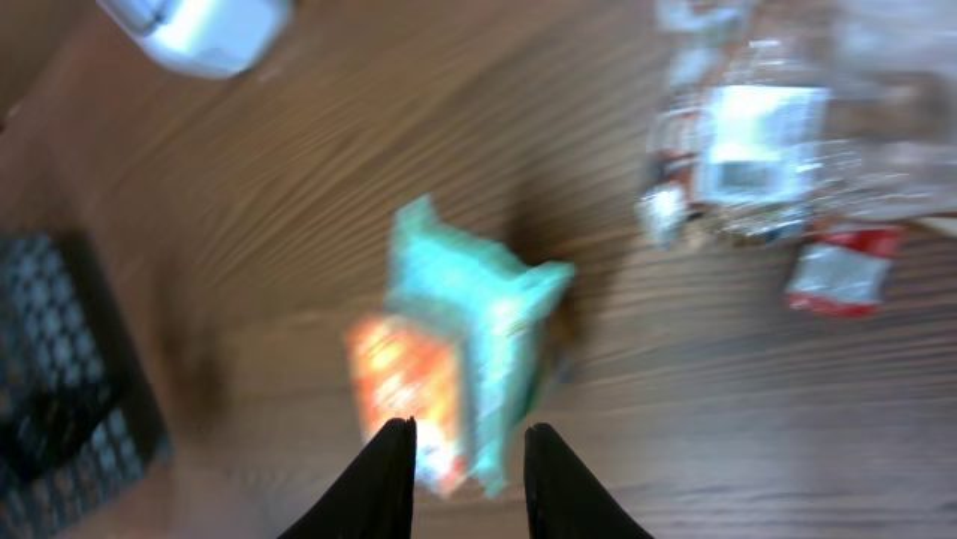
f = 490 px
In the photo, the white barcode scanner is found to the left of the gripper.
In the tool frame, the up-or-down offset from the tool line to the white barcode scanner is 77 mm up.
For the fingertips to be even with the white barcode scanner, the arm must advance 307 mm.
